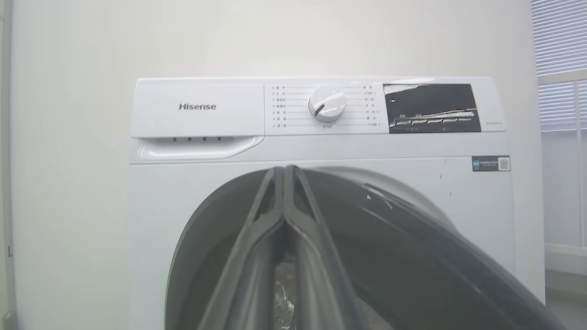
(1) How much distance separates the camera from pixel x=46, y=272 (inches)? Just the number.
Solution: 38.1
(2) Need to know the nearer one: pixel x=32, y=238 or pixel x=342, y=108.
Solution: pixel x=342, y=108
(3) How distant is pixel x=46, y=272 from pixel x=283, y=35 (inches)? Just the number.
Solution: 44.8
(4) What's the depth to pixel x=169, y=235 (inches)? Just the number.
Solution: 17.1
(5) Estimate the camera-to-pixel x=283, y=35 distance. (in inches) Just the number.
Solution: 40.3
